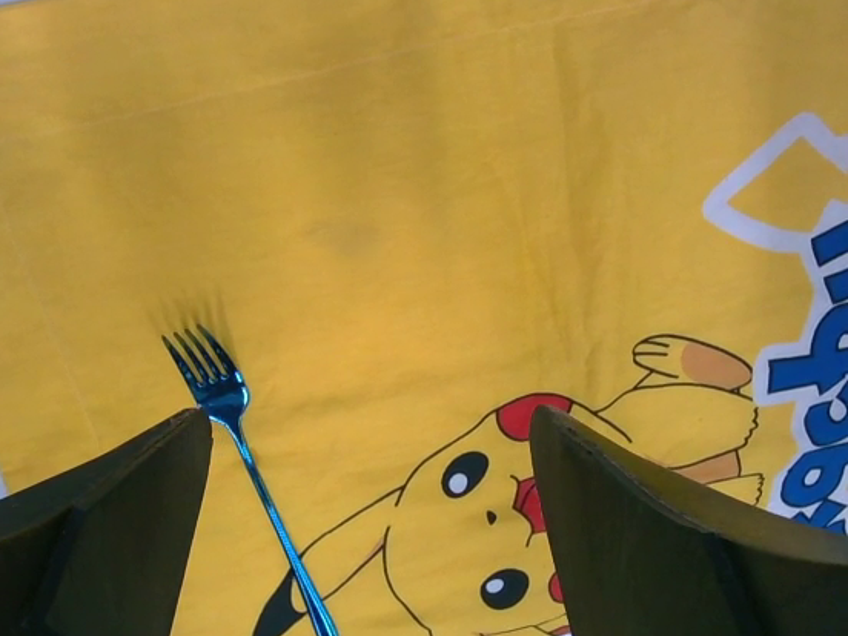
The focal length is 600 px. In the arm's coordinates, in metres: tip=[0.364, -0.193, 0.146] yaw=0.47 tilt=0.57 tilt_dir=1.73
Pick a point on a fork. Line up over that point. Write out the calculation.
Fork: pixel (218, 384)
Going straight down, the gripper lands at: (317, 297)
Error right in the image ≈ -0.046 m
Error up in the image ≈ -0.038 m
Image right, in the arm's axes = (cos(yaw), sin(yaw)) = (cos(0.47), sin(0.47)) = (0.892, 0.453)
Image up, in the arm's axes = (-sin(yaw), cos(yaw)) = (-0.453, 0.892)
Move = error right * image right + error up * image up = -0.046 * (0.892, 0.453) + (-0.038) * (-0.453, 0.892) = (-0.024, -0.055) m
Target = tip + move = (0.364, -0.193) + (-0.024, -0.055) = (0.340, -0.248) m
Distance to move = sqrt((-0.024)^2 + (-0.055)^2) = 0.060 m
Lined up before moving (within 0.02 m)? 0.060 >= 0.02, so no
